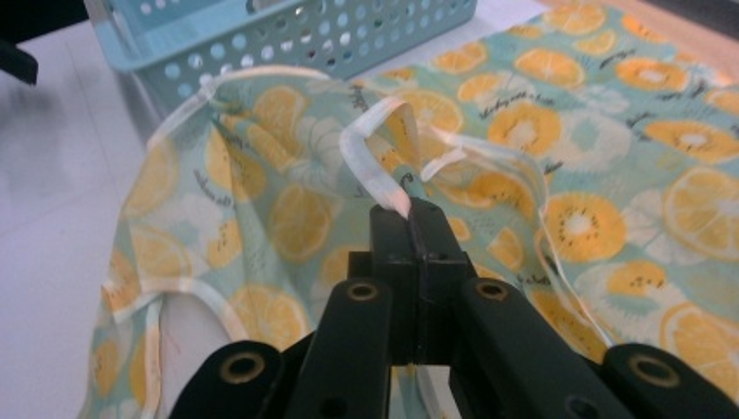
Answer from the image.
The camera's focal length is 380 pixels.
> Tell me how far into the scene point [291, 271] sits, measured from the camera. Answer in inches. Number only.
8.3
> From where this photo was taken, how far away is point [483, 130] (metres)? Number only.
0.264
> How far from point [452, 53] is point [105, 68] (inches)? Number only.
12.8
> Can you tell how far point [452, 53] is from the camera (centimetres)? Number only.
29.9
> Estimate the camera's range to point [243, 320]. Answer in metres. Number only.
0.201
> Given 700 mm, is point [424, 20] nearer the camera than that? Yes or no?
yes
